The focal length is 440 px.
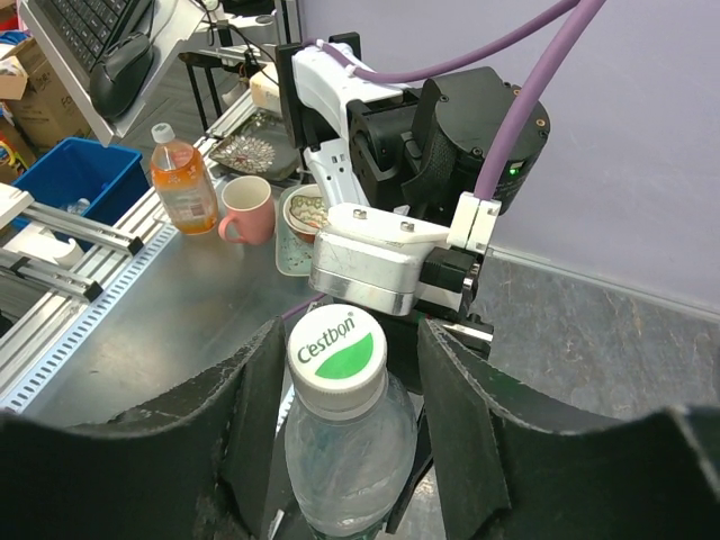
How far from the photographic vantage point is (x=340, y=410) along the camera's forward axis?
0.14 metres

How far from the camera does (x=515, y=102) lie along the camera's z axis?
14.7cm

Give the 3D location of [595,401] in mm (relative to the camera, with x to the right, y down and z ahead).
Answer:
(337, 184, 617)

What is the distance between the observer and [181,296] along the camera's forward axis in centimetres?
73.3

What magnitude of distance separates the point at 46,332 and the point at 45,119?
71.92 inches

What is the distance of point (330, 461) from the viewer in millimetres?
157

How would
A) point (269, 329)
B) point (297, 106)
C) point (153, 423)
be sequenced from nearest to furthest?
point (153, 423)
point (269, 329)
point (297, 106)

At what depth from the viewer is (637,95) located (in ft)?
1.83

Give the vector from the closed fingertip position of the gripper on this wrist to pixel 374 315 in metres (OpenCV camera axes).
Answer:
(0.009, 0.000, 0.056)

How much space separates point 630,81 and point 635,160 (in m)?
0.12

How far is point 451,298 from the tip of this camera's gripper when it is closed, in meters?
0.05

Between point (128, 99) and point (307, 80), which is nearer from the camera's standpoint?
point (307, 80)

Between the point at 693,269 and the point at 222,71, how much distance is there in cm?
163.7

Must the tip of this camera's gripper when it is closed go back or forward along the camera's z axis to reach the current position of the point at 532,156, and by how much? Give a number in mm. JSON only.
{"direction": "forward", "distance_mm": 58}

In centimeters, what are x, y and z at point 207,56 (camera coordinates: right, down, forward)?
(-44.0, -62.7, 127.8)

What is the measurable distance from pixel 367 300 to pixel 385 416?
4.2cm

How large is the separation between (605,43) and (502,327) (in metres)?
0.41

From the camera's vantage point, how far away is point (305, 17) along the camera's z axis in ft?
2.15

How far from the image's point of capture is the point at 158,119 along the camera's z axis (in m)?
2.24

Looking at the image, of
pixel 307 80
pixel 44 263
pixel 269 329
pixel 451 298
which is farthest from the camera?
pixel 44 263

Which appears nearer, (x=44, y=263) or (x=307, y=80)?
(x=307, y=80)

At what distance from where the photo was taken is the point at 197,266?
77.0 cm

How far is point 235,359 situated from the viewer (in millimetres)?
110

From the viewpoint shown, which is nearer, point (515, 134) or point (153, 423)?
point (153, 423)

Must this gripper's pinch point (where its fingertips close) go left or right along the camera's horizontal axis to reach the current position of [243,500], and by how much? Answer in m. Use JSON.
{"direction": "left", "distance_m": 0.021}

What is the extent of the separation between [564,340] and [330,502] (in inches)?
23.71

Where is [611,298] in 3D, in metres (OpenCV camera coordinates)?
(0.418, 0.046, 0.720)
